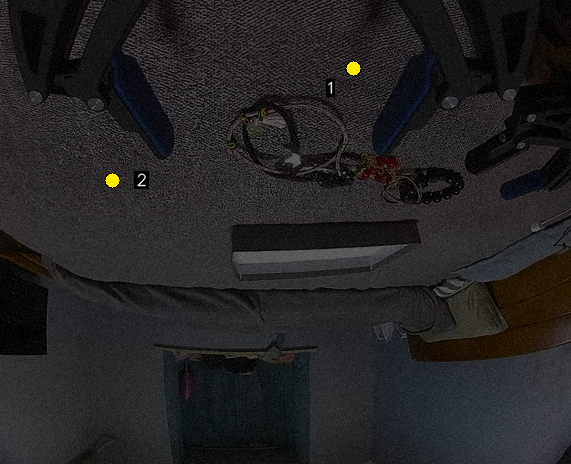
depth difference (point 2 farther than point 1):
63 millimeters
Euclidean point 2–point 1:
224 millimeters
